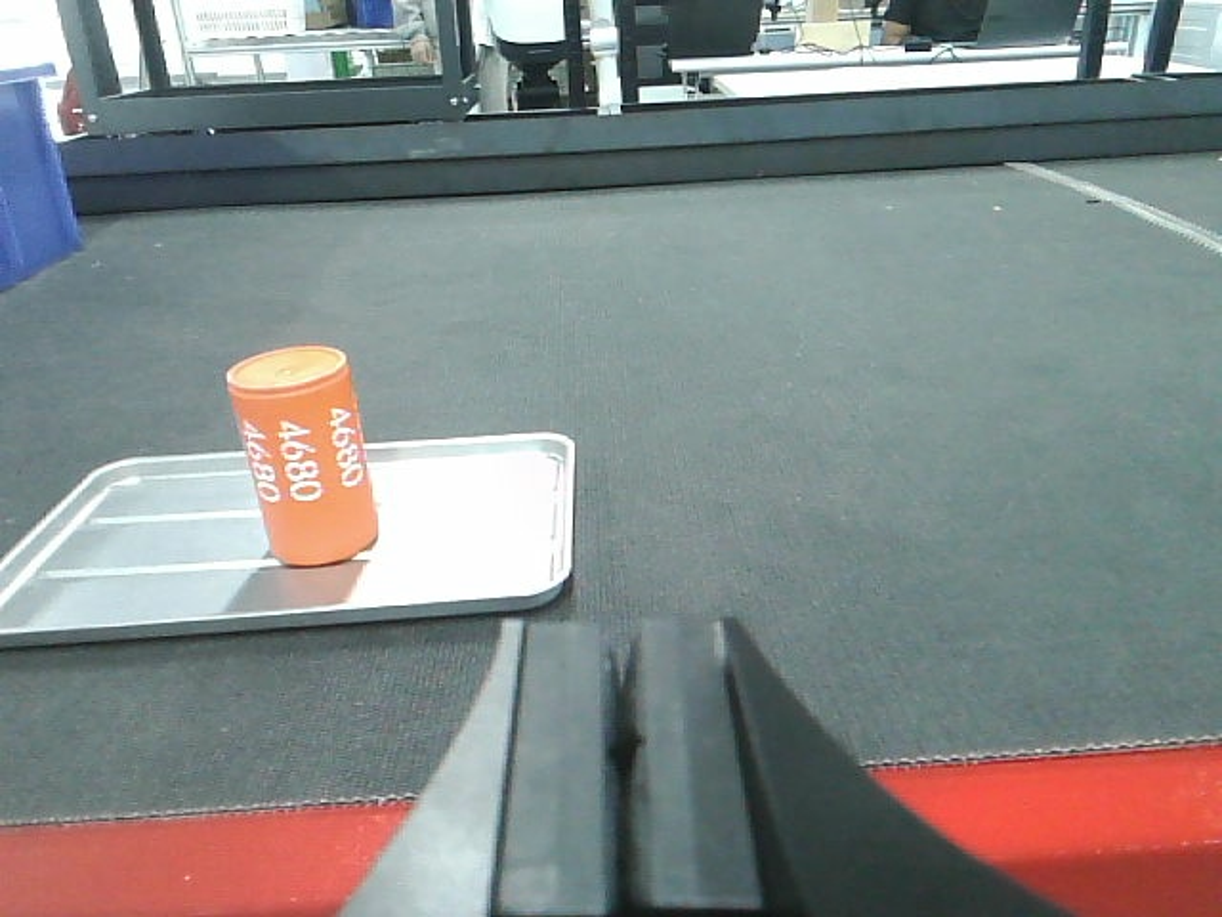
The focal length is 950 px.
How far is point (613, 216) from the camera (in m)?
0.956
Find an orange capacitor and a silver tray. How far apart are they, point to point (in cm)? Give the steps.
Orange capacitor: pixel (302, 457), depth ≈ 37.6 cm
Silver tray: pixel (480, 537), depth ≈ 41.0 cm
Difference across the image ≈ 7.4 cm
Depth difference = 41.0 − 37.6 = 3.4 cm
Distance = √(difference across the image² + depth difference²) = √(7.4² + 3.4²) = 8.1 cm
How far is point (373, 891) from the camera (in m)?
0.074
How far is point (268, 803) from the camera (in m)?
0.282
